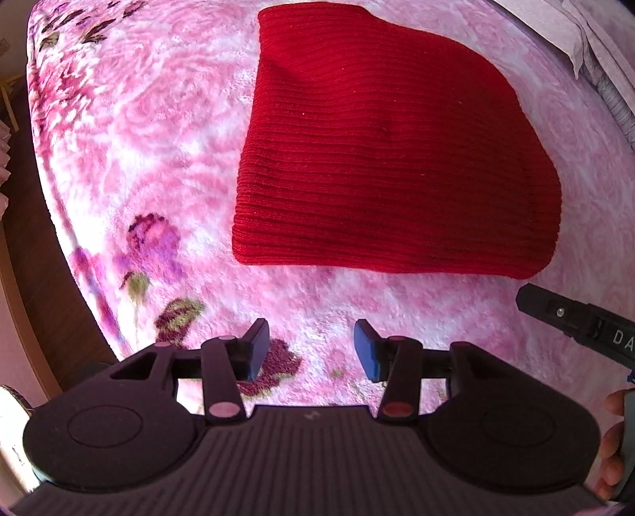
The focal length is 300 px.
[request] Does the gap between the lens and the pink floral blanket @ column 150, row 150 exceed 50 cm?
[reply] No.
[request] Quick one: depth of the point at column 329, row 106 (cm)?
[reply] The point at column 329, row 106 appears at a camera distance of 18.2 cm.
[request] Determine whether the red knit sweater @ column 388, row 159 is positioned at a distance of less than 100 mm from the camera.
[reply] No.
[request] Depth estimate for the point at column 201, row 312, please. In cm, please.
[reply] The point at column 201, row 312 is at a depth of 18.8 cm.
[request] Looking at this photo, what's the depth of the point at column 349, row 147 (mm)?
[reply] From the lens, the point at column 349, row 147 is about 173 mm away.
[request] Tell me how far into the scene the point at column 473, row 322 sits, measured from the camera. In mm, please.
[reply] In camera coordinates, the point at column 473, row 322 has a depth of 202 mm.
